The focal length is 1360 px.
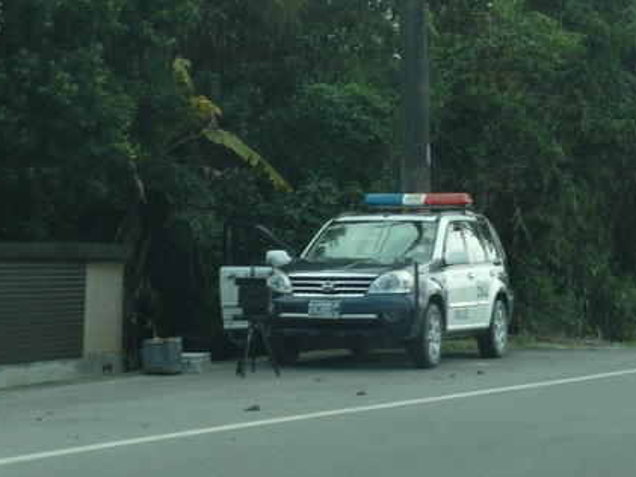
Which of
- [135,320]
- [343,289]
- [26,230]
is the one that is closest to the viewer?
[343,289]

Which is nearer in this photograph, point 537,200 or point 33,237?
point 33,237

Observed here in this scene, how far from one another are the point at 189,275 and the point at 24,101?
7.46 m

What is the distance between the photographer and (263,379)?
50.0 ft

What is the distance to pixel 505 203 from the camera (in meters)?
23.8

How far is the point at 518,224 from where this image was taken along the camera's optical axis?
23389mm

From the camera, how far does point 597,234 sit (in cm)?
2676

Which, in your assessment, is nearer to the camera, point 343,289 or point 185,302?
point 343,289

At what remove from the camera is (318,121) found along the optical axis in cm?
2383

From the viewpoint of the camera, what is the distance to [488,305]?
18.3 m

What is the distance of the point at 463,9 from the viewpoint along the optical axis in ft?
87.0

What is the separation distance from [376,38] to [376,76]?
4.99 ft

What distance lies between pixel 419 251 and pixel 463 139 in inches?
255

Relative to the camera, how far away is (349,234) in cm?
1765

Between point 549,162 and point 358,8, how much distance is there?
218 inches

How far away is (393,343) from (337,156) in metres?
7.35

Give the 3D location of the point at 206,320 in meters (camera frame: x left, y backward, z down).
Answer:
(2.02, -24.73, 1.49)

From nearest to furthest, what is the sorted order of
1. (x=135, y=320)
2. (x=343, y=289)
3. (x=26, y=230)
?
1. (x=343, y=289)
2. (x=26, y=230)
3. (x=135, y=320)

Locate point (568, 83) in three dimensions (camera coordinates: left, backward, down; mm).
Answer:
(-4739, -25688, -2926)

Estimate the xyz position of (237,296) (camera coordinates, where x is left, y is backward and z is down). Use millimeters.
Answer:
(927, -15839, 674)

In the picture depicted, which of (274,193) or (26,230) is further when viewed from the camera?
(274,193)

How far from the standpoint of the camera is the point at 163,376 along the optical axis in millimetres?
16098

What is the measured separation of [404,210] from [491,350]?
2.27m
